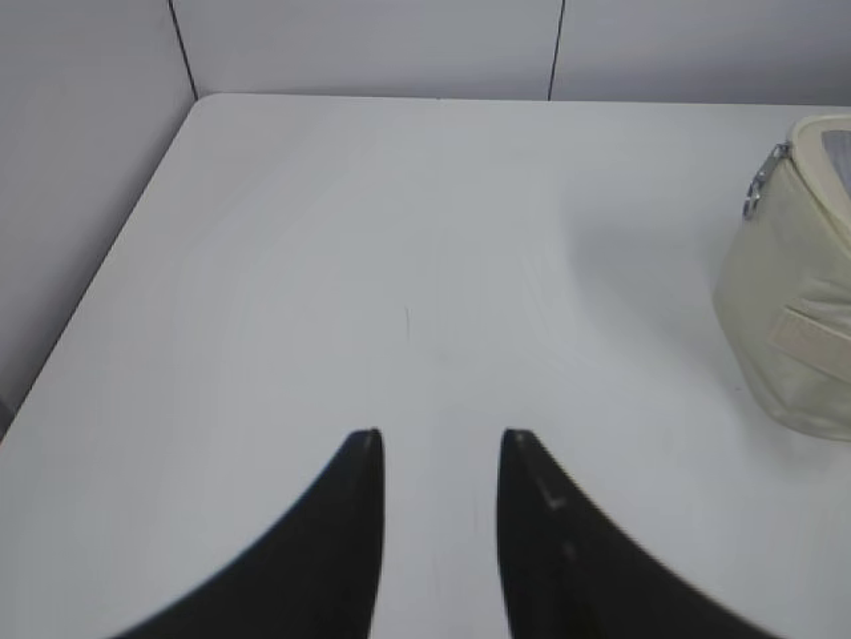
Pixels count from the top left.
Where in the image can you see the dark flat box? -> I can't answer that: there isn't a dark flat box in the photo.
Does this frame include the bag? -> Yep.
